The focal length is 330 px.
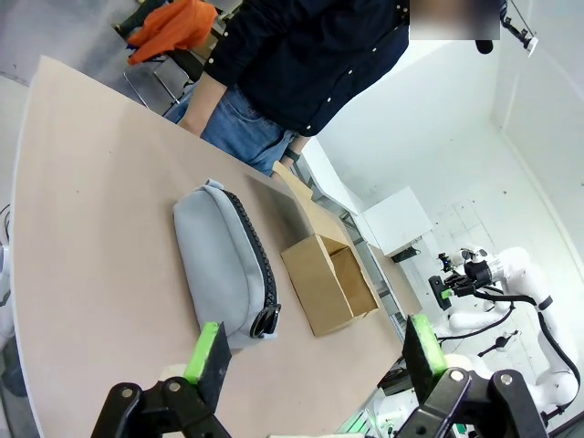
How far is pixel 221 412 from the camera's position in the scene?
0.318 meters

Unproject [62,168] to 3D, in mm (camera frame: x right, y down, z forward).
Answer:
(-249, -60, 296)

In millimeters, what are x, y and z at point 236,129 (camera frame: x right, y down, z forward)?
(-140, -240, 808)

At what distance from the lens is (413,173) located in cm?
359.2

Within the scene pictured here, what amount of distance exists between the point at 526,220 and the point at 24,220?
3913 mm

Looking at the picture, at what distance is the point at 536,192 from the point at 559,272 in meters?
0.915

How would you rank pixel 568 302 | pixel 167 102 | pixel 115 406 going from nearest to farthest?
1. pixel 115 406
2. pixel 167 102
3. pixel 568 302

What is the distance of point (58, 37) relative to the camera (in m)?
1.441

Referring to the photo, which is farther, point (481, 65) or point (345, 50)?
point (481, 65)

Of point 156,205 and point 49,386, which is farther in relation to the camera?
point 156,205

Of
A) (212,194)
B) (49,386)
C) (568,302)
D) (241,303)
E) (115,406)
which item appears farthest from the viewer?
(568,302)

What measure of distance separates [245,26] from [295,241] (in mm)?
501

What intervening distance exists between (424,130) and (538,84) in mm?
1240

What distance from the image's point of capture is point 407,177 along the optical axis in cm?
362.5

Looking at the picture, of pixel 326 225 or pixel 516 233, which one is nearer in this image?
pixel 326 225

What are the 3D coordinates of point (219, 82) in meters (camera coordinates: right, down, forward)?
(-0.163, -0.316, 0.684)

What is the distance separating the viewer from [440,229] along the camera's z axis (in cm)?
340.9

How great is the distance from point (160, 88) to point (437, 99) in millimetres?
2297

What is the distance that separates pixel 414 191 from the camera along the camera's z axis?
3574mm

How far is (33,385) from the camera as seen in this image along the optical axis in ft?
0.553

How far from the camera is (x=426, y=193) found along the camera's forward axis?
3512 mm

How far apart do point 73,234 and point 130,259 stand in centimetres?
7.2

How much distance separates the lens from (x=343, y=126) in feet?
8.426
